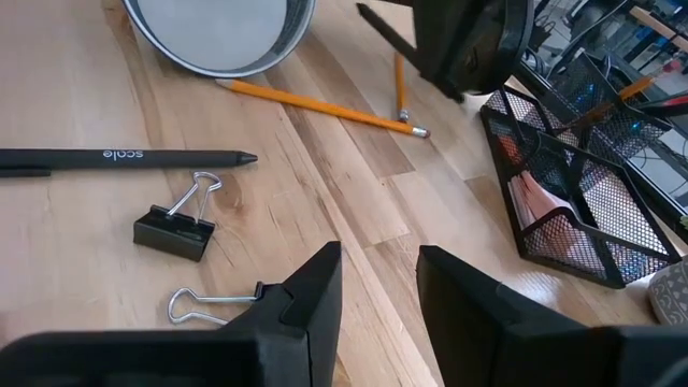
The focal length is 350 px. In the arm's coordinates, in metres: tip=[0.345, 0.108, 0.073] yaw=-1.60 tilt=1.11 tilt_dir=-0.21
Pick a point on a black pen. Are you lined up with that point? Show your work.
Black pen: pixel (25, 162)
Spot straight below the gripper: (311, 340)
Error right in the image ≈ -0.150 m
Error up in the image ≈ 0.060 m
Image right, in the arm's axes = (cos(yaw), sin(yaw)) = (cos(-1.60), sin(-1.60)) = (-0.029, -1.000)
Image up, in the arm's axes = (-sin(yaw), cos(yaw)) = (1.000, -0.029)
Move = error right * image right + error up * image up = -0.150 * (-0.029, -1.000) + 0.060 * (1.000, -0.029) = (0.064, 0.148) m
Goal = tip + move = (0.345, 0.108) + (0.064, 0.148) = (0.409, 0.256) m
Length of the move = sqrt(0.064^2 + 0.148^2) = 0.161 m
Lined up (within 0.02 m)? 0.161 >= 0.02, so no
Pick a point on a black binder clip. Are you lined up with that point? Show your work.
Black binder clip: pixel (168, 231)
Spot straight below the gripper: (311, 340)
Error right in the image ≈ -0.078 m
Error up in the image ≈ 0.037 m
Image right, in the arm's axes = (cos(yaw), sin(yaw)) = (cos(-1.60), sin(-1.60)) = (-0.029, -1.000)
Image up, in the arm's axes = (-sin(yaw), cos(yaw)) = (1.000, -0.029)
Move = error right * image right + error up * image up = -0.078 * (-0.029, -1.000) + 0.037 * (1.000, -0.029) = (0.039, 0.077) m
Goal = tip + move = (0.345, 0.108) + (0.039, 0.077) = (0.384, 0.185) m
Length of the move = sqrt(0.039^2 + 0.077^2) = 0.086 m
Lined up (within 0.02 m)? 0.086 >= 0.02, so no
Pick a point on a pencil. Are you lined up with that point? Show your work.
Pencil: pixel (261, 91)
Spot straight below the gripper: (311, 340)
Error right in the image ≈ -0.057 m
Error up in the image ≈ 0.173 m
Image right, in the arm's axes = (cos(yaw), sin(yaw)) = (cos(-1.60), sin(-1.60)) = (-0.029, -1.000)
Image up, in the arm's axes = (-sin(yaw), cos(yaw)) = (1.000, -0.029)
Move = error right * image right + error up * image up = -0.057 * (-0.029, -1.000) + 0.173 * (1.000, -0.029) = (0.175, 0.052) m
Goal = tip + move = (0.345, 0.108) + (0.175, 0.052) = (0.520, 0.160) m
Length of the move = sqrt(0.175^2 + 0.052^2) = 0.183 m
Lined up (within 0.02 m)? 0.183 >= 0.02, so no
